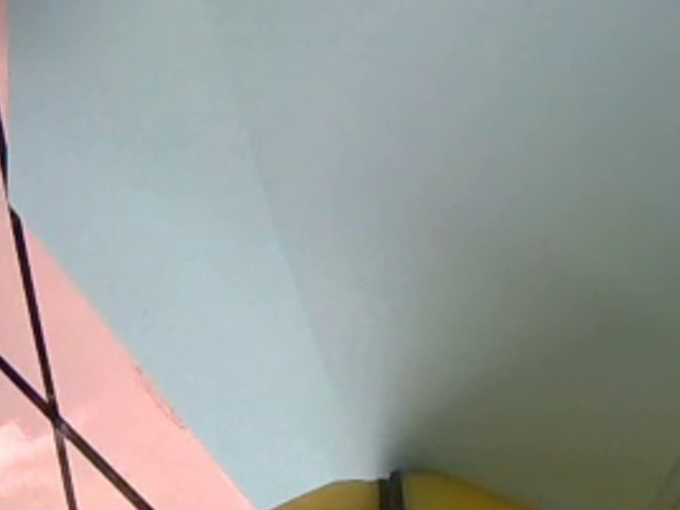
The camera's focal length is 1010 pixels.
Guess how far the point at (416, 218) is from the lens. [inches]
3.2
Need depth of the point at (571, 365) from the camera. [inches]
2.9
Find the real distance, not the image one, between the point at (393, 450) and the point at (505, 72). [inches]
1.7
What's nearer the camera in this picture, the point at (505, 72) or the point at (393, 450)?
point at (505, 72)
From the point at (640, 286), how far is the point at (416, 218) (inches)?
0.8
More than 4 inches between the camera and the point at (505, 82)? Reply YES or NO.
NO
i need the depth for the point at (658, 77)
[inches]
2.3
